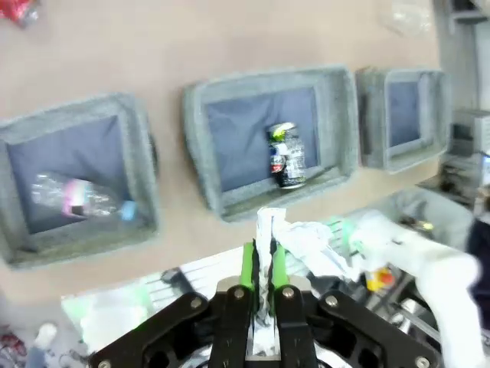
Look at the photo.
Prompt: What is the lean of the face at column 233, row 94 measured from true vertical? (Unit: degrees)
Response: 75

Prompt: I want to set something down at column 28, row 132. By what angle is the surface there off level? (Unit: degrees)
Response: 24

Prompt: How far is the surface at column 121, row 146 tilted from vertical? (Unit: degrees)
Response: 87

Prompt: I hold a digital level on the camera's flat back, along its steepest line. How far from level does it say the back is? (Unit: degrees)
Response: 26

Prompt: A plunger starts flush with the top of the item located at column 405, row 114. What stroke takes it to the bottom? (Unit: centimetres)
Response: 8

